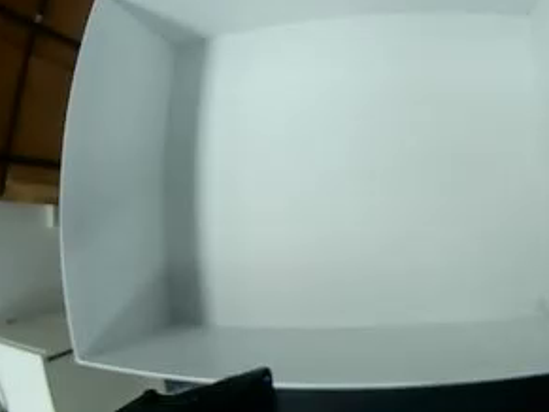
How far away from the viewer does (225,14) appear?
35.5cm

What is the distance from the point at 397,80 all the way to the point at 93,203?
0.279 metres

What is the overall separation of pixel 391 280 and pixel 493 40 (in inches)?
9.53

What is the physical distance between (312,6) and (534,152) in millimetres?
244

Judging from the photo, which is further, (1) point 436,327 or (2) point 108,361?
(1) point 436,327

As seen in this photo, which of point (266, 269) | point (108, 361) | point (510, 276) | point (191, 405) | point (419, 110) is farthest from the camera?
point (266, 269)

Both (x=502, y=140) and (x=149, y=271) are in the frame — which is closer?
(x=502, y=140)

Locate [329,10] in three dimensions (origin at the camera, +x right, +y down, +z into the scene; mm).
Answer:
(39, -184, 345)

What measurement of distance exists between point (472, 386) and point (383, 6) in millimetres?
360

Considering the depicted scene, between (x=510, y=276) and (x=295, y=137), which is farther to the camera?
(x=295, y=137)

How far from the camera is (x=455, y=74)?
0.317 meters

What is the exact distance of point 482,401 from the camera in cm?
29.2

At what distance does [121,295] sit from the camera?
329 mm

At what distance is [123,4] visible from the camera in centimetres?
31.6

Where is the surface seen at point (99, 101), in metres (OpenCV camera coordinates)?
(-0.154, -0.086, 0.305)

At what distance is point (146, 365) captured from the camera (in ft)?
0.842

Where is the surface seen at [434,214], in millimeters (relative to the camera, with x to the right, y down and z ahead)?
(134, 7, 317)

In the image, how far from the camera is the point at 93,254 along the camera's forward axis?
0.300 m

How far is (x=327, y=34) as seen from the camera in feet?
1.180

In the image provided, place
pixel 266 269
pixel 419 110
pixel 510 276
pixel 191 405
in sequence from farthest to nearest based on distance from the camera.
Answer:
1. pixel 266 269
2. pixel 419 110
3. pixel 510 276
4. pixel 191 405

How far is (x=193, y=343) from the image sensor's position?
31.9cm

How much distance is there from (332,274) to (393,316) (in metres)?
0.064

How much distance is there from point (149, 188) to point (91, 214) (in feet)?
0.290
